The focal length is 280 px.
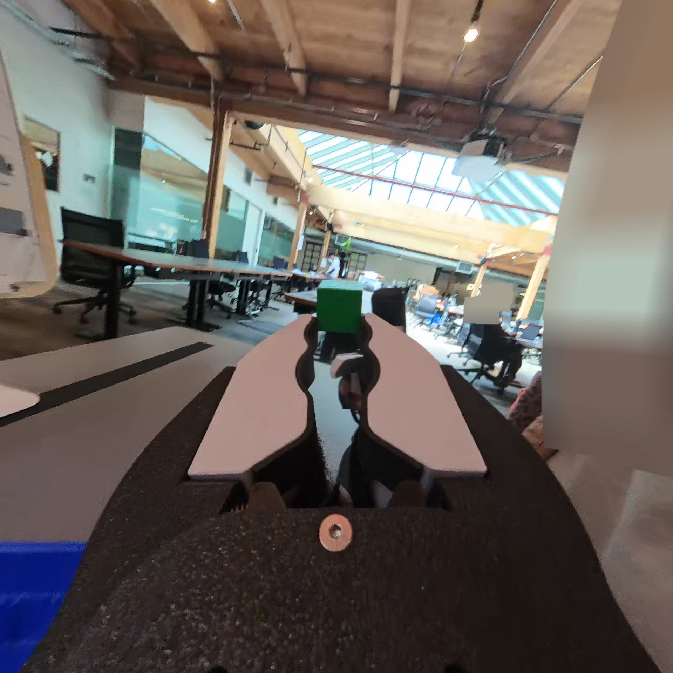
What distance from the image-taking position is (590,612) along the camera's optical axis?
0.143 ft

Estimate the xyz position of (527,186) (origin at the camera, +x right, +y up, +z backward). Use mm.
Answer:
(3352, 2638, -4960)

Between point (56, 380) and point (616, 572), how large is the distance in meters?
0.732

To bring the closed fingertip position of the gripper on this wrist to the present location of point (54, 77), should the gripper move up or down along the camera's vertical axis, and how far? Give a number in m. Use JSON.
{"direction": "up", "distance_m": 3.341}

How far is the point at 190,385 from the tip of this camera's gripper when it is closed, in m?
0.514

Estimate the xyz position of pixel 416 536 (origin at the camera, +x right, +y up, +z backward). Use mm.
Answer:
(14, -35, -49)

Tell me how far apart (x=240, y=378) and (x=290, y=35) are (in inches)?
171.55

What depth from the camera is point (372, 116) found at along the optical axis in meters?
3.713

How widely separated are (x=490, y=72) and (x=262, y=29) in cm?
255.5

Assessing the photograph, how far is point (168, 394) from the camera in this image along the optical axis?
506mm

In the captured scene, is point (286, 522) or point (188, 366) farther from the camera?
point (188, 366)

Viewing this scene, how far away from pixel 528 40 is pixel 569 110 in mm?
1045

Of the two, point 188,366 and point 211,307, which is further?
point 211,307

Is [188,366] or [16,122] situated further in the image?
[188,366]

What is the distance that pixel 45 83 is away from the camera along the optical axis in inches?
140.90

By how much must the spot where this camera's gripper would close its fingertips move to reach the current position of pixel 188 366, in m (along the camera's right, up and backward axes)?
(-0.338, -0.077, -0.498)

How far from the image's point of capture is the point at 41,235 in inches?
16.32

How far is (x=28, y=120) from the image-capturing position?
11.621 feet

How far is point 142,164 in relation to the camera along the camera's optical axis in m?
4.578

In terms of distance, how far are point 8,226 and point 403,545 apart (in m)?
0.583

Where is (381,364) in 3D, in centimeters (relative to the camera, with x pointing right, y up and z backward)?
(1.5, -0.9, -9.5)

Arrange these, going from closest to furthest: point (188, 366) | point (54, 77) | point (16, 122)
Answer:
1. point (16, 122)
2. point (188, 366)
3. point (54, 77)

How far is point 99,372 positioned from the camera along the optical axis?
0.528m

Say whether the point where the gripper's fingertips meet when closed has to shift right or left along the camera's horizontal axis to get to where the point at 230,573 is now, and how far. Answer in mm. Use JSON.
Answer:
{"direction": "left", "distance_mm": 17}

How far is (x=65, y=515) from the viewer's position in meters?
0.263

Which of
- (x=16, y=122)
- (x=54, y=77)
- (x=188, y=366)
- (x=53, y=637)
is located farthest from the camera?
(x=54, y=77)

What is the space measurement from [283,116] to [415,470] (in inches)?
199.38
